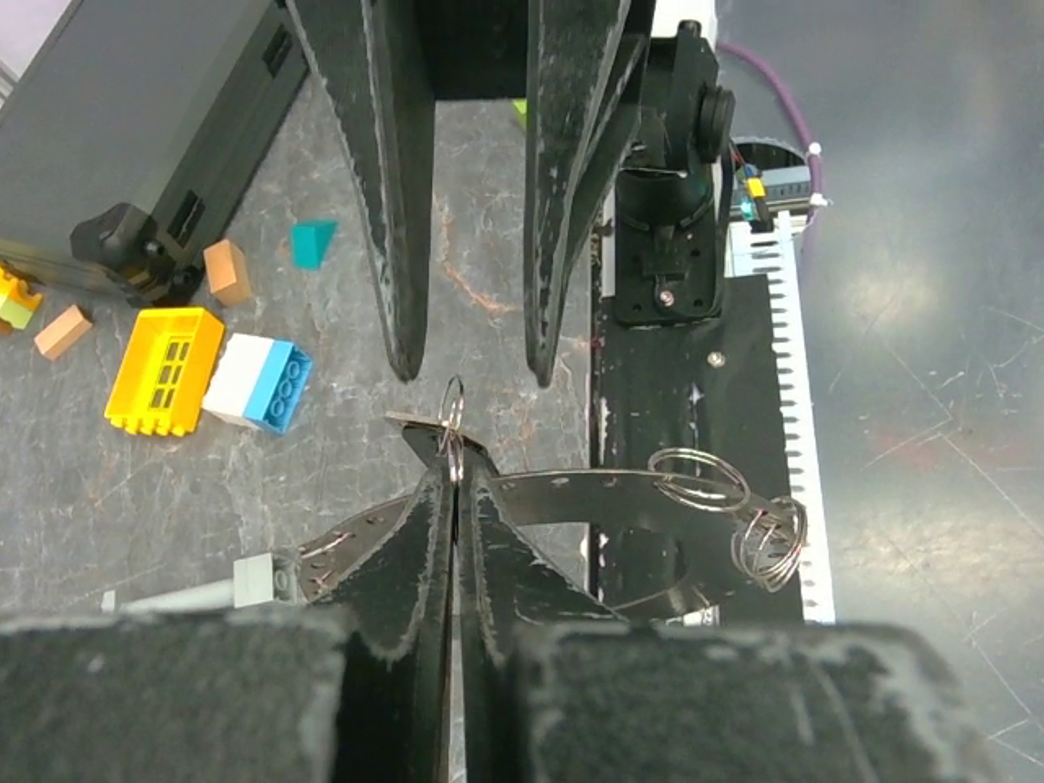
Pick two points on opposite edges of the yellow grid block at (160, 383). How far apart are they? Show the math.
Physical size ≈ 10.7 cm
Edge pixels: (145, 434), (185, 306)
Size in the image = √((185 − 145)² + (434 − 306)²) = 134 px
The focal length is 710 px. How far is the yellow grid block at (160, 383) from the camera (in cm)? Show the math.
Distance = focal length × physical size / size in the image = 710 × 10.7 / 134 = 56.7 cm
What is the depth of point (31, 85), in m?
0.62
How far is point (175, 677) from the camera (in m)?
0.03
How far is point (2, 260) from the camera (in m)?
0.62
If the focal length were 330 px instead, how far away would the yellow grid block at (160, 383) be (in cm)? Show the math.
Distance = focal length × physical size / size in the image = 330 × 10.7 / 134 = 26.4 cm
